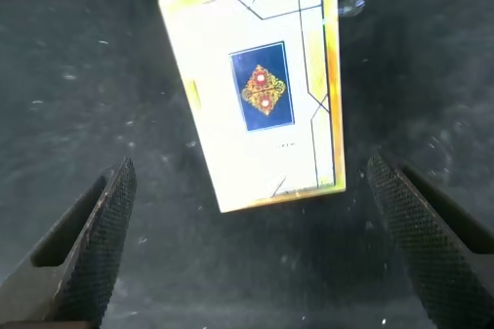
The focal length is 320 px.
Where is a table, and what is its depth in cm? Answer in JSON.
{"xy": [18, 98], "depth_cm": 14.5}
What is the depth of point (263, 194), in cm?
15.2
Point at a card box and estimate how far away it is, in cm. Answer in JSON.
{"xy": [257, 98], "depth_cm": 12.8}
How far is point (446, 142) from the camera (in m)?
0.151
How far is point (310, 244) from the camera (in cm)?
18.2
